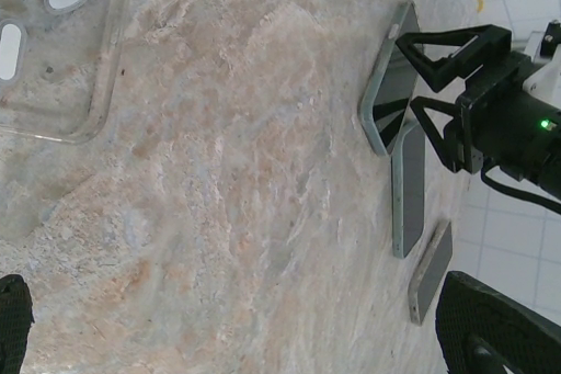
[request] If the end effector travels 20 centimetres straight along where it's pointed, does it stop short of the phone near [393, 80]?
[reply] yes
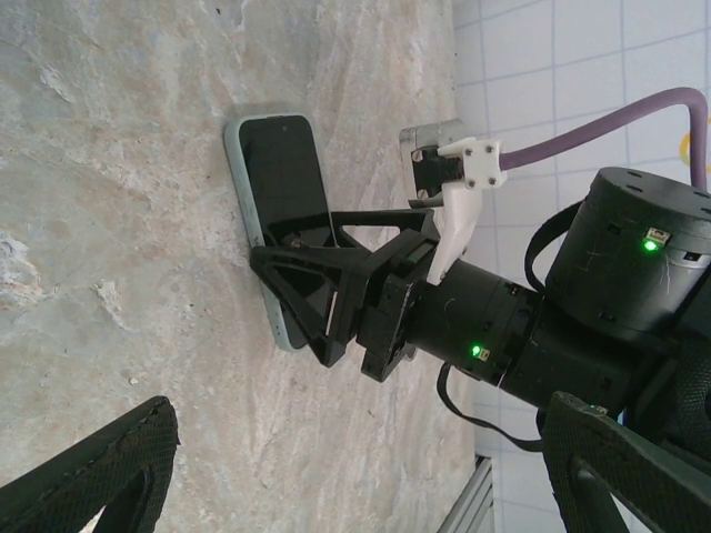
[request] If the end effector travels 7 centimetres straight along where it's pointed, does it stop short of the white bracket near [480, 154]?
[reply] yes
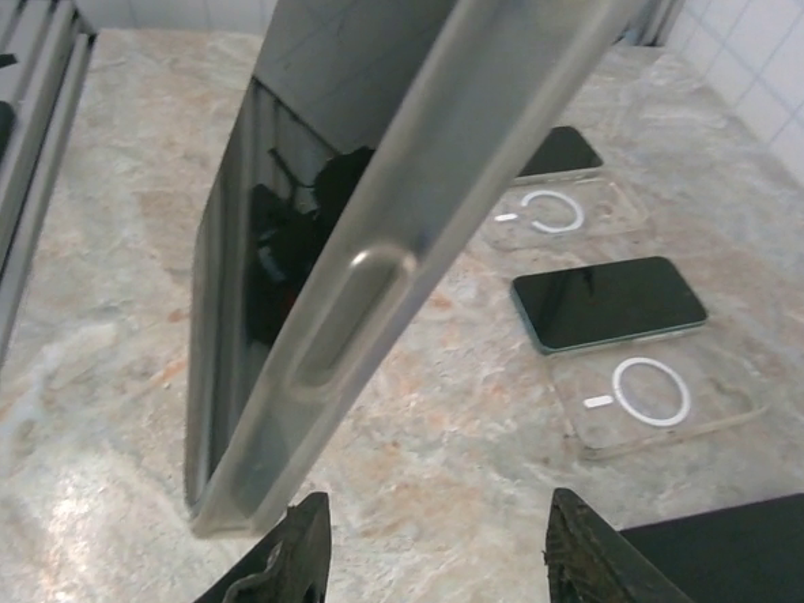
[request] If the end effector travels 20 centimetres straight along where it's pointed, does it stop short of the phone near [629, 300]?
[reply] yes
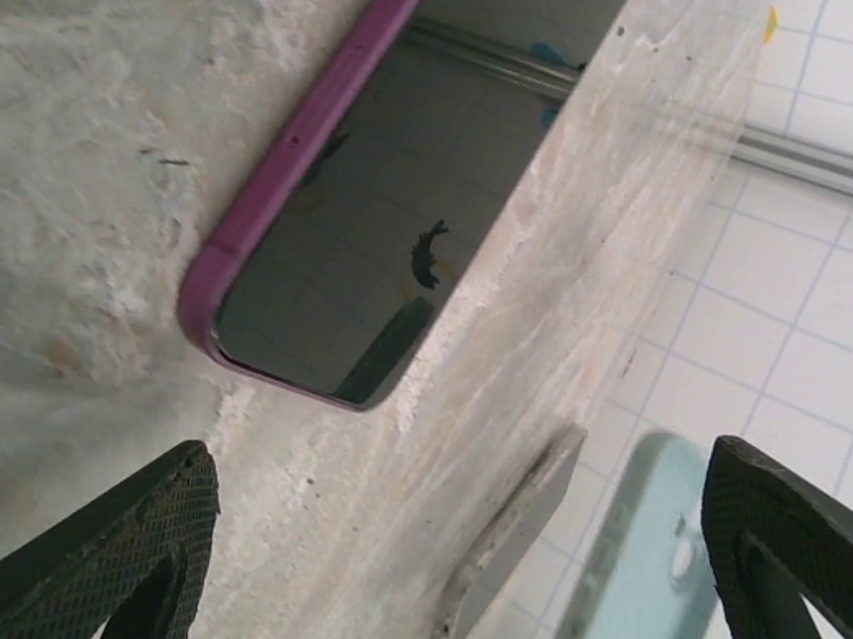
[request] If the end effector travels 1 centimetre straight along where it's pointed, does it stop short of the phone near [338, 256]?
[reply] yes
